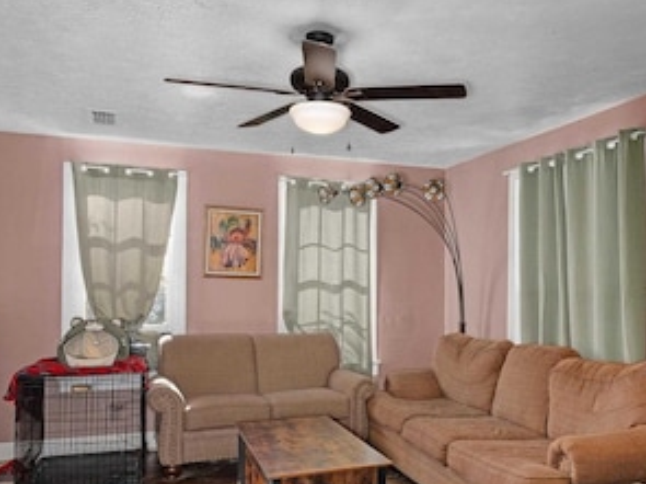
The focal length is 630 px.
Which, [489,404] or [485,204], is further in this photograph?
[485,204]

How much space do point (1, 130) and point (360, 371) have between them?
347 centimetres

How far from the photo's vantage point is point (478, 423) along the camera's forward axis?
12.6 ft

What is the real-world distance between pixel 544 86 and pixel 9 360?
4435 millimetres

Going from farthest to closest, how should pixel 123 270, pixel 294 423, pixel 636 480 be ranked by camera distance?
pixel 123 270
pixel 294 423
pixel 636 480

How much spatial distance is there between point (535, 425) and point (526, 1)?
2.45 m

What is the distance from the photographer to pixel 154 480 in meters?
4.47

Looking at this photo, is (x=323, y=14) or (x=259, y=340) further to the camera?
(x=259, y=340)

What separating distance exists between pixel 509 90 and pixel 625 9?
116 centimetres

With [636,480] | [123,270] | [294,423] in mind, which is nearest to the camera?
[636,480]

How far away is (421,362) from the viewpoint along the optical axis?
612 centimetres

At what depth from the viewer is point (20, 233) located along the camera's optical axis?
531 centimetres

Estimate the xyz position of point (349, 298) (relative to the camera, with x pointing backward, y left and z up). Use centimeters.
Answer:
(-585, -27, -54)

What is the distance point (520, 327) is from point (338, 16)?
9.56 feet

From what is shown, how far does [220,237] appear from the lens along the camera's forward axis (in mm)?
5643

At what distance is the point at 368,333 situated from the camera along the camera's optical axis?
19.2 ft

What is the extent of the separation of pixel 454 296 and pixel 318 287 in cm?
132

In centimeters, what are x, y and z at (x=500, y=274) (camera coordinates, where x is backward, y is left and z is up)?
(-517, -151, -28)

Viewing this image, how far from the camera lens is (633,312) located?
3606 millimetres

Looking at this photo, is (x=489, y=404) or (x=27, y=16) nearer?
(x=27, y=16)

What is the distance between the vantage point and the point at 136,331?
537 cm

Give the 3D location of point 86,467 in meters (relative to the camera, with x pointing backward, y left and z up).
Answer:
(-4.78, 1.70, -1.67)

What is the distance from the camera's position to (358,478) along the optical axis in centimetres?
301
